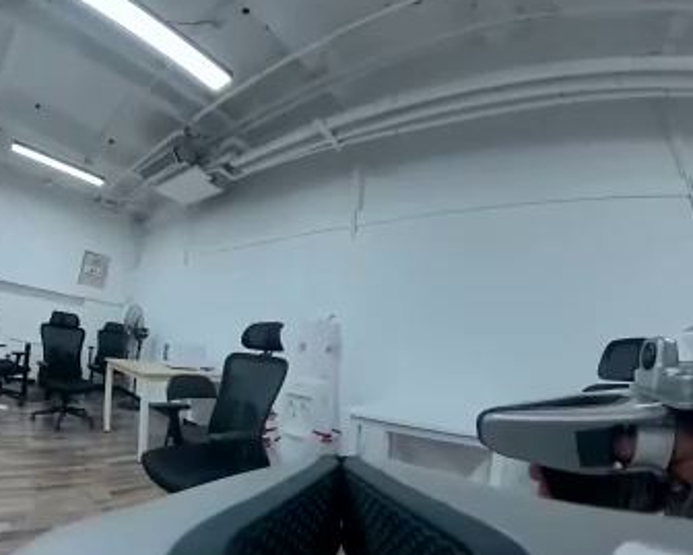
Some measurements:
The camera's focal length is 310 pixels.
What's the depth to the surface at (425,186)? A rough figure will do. 238 centimetres
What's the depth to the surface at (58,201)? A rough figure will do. 366 centimetres
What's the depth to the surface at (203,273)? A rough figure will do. 357 centimetres
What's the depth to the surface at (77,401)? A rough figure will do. 301 centimetres
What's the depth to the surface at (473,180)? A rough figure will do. 220 centimetres
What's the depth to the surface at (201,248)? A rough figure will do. 372 centimetres
